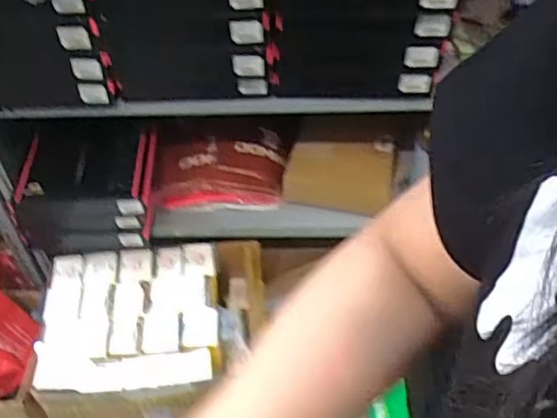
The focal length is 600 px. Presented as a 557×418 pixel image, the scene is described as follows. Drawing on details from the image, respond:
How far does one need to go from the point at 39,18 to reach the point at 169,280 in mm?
542

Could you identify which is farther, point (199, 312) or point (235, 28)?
point (199, 312)

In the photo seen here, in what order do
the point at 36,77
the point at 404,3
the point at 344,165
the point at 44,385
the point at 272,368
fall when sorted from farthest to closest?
1. the point at 344,165
2. the point at 44,385
3. the point at 36,77
4. the point at 404,3
5. the point at 272,368

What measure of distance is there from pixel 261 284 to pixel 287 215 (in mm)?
201

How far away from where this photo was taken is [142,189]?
1.18 metres

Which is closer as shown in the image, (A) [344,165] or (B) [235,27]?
(B) [235,27]

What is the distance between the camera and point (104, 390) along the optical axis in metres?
1.03

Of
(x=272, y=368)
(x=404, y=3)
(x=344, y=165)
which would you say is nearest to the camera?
(x=272, y=368)

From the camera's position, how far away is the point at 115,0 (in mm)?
802

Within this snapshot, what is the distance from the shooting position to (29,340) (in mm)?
1276

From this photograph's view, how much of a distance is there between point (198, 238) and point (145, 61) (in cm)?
44.5

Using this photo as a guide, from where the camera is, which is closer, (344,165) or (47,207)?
(47,207)

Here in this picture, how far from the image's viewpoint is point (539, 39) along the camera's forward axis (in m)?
0.28

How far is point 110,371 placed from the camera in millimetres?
1046

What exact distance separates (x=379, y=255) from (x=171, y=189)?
875 mm

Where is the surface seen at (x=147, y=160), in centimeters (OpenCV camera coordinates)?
(-25.3, -9.4, 115.3)

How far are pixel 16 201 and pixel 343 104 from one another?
0.60 metres

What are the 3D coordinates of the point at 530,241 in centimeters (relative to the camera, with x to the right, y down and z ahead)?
(9.8, 1.3, 24.0)

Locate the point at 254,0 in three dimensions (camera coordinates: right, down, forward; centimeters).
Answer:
(-3.3, -28.1, 82.5)

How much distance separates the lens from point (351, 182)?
121.6 cm

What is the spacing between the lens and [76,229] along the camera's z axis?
3.752 ft

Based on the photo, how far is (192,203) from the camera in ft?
3.98

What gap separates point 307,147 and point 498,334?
96.8cm
